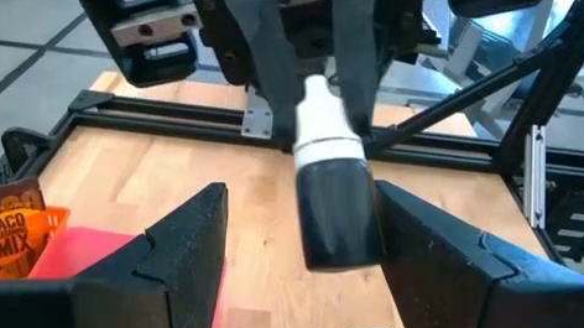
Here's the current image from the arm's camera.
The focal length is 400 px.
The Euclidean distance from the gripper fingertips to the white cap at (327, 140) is 2.0 cm.
